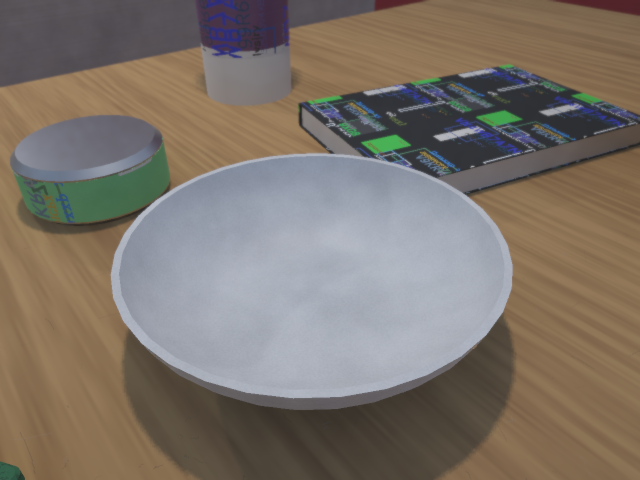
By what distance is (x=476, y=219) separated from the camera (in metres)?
0.23

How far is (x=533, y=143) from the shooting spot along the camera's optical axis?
33.5 cm

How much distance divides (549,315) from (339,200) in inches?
4.62

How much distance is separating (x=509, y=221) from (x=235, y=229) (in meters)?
0.15

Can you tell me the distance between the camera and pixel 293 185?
0.28m

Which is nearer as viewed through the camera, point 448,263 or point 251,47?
point 448,263

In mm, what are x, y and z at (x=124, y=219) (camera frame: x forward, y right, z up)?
(300, -113, 12)

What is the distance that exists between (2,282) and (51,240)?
36 millimetres

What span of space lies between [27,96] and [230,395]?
1.383 ft

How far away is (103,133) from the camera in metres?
0.31

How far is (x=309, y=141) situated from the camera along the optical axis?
15.12 inches

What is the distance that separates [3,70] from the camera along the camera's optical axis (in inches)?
27.81

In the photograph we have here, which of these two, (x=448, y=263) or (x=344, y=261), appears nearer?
(x=448, y=263)

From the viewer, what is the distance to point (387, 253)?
26.0 cm

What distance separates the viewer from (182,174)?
1.128ft

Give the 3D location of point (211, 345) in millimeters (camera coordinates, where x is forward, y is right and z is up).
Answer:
(210, -44, -43)

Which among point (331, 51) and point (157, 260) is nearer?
point (157, 260)
